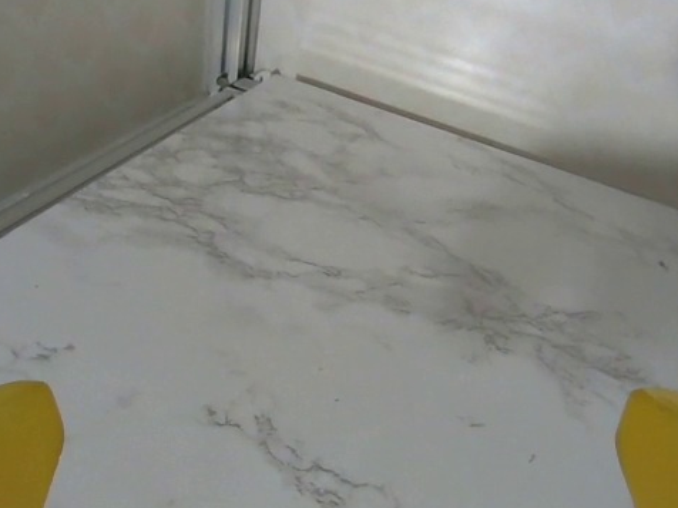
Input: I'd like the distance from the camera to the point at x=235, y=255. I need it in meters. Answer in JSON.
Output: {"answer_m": 0.294}
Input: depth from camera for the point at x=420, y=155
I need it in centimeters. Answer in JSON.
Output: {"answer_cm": 42.2}
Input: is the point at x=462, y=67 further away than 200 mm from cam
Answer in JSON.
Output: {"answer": true}
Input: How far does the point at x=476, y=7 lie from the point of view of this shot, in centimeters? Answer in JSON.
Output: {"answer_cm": 44.1}
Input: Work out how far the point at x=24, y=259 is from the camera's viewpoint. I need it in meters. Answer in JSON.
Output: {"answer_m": 0.263}
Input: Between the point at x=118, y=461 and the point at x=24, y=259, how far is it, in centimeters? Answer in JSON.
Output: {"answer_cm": 12.1}
